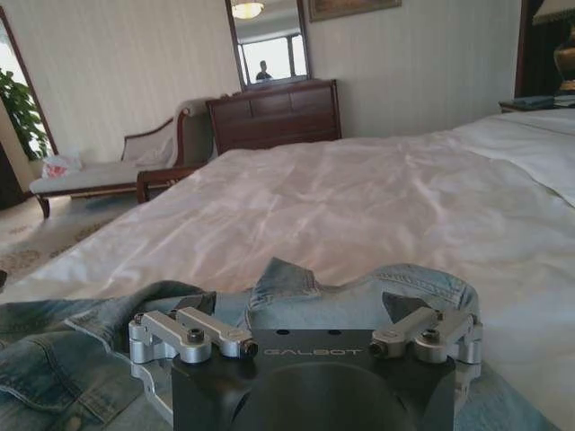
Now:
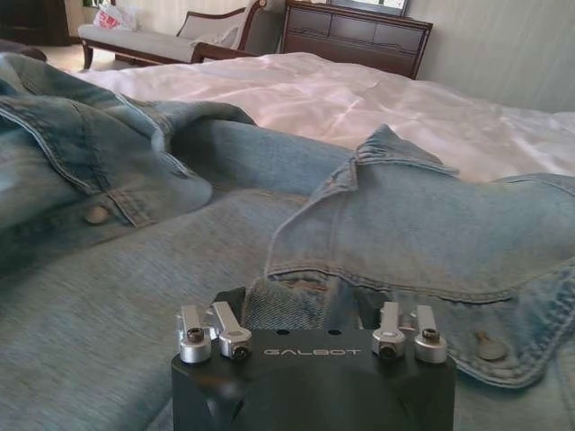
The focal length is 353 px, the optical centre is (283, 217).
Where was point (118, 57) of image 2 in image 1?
[73, 198]
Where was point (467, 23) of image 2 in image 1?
[365, 66]
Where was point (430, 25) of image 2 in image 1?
[334, 81]
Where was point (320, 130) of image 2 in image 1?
[246, 247]
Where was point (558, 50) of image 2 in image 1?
[446, 63]
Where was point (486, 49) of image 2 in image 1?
[389, 81]
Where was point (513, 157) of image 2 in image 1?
[407, 210]
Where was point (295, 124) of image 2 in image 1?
[224, 250]
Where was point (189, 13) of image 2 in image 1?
[126, 138]
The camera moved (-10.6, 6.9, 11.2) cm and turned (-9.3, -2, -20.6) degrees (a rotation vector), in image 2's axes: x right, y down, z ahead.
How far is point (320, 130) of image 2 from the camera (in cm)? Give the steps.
In image 1: (246, 247)
Lens distortion: small
Without the rotation = (246, 247) rotated by (9.3, 2, 20.6) degrees = (260, 178)
Disparity in x = 260 - 320 = -60 px
Pixels from centre = 260 - 283 = -23 px
Depth = (focal length × move right - pixels from centre × move ahead) / disparity = (353 × (-10.6) - (-23) × 11.2) / (-60) = (-3741.8 - (-257.6)) / (-60) = -3484.2 / (-60) = 58.1 cm
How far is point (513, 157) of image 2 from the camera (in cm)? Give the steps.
In image 1: (407, 210)
Lens distortion: small
Without the rotation = (407, 210) rotated by (9.3, 2, 20.6) degrees = (426, 200)
Disparity in x = 426 - 513 = -87 px
Pixels from centre = 426 - 283 = 143 px
Depth = (focal length × move right - pixels from centre × move ahead) / disparity = (353 × (-10.6) - 143 × 11.2) / (-87) = (-3741.8 - 1601.6) / (-87) = -5343.4 / (-87) = 61.4 cm
